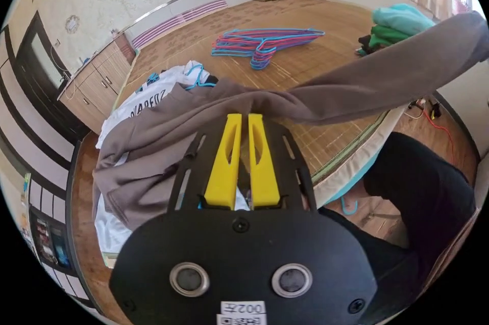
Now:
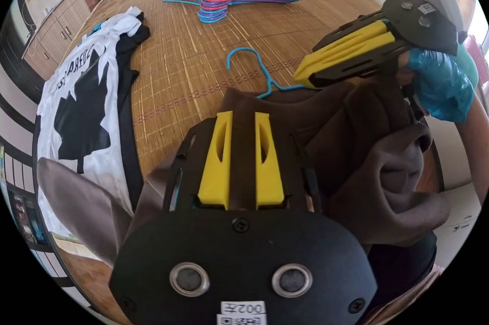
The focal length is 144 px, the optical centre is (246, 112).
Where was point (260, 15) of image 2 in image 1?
[292, 58]
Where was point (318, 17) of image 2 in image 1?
[331, 48]
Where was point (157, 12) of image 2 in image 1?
[212, 64]
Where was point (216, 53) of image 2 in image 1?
[274, 89]
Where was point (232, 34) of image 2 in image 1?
[278, 74]
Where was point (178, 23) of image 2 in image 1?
[236, 72]
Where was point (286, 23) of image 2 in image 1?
[311, 60]
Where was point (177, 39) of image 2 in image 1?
[242, 83]
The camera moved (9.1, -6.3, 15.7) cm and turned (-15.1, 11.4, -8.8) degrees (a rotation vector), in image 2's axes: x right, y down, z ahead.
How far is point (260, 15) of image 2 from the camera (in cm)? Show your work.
In image 1: (292, 58)
Lens distortion: too large to triangulate
Depth by eye ≈ 38.7 cm
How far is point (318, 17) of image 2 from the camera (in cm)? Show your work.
In image 1: (331, 48)
Lens distortion: too large to triangulate
Depth by eye ≈ 41.6 cm
